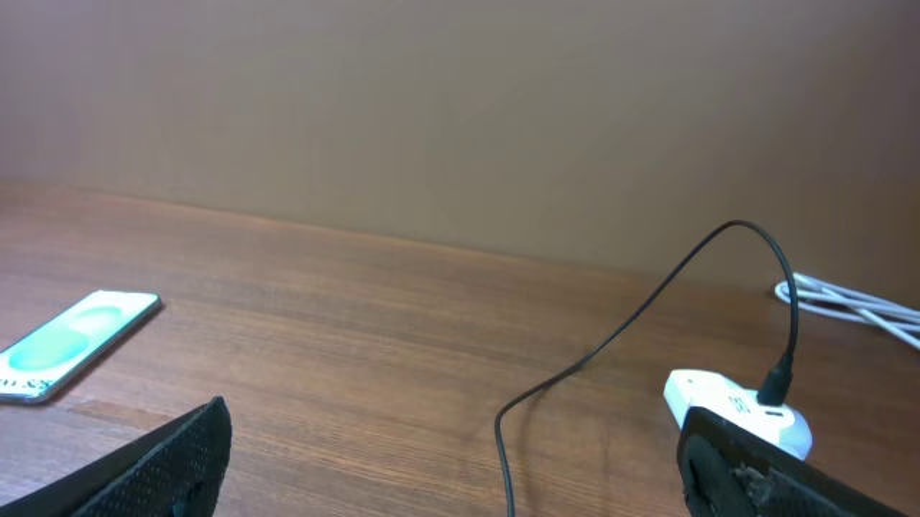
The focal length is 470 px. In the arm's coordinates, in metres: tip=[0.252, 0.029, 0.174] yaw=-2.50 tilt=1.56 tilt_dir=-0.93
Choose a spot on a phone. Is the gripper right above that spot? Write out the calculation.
Phone: pixel (59, 349)
Where the gripper would land: below the picture
Gap right in the picture: about -0.307 m
Gap up in the picture: about 0.236 m
Picture right, in the arm's axes = (cos(yaw), sin(yaw)) = (cos(-2.50), sin(-2.50)) = (-0.801, -0.598)
Picture up, in the arm's axes = (-sin(yaw), cos(yaw)) = (0.598, -0.801)
Move = gap right * picture right + gap up * picture up = -0.307 * (-0.801, -0.598) + 0.236 * (0.598, -0.801) = (0.387, -0.005) m
Target = tip + move = (0.252, 0.029) + (0.387, -0.005) = (0.639, 0.024) m
Length of the move = sqrt(0.387^2 + (-0.005)^2) = 0.387 m
Lined up (within 0.02 m)? 0.387 >= 0.02, so no
